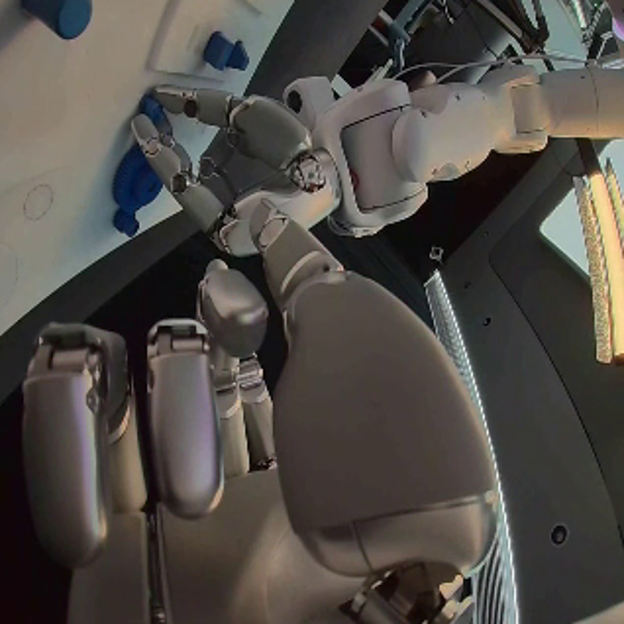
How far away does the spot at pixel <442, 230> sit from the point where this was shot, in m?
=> 2.473 m.
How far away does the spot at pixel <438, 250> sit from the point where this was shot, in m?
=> 2.569 m.
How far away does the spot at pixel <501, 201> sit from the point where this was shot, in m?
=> 2.159 m.
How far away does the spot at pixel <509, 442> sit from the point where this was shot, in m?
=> 1.290 m.
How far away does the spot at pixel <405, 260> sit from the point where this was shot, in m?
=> 2.599 m.
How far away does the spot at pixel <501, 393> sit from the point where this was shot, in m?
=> 1.486 m.
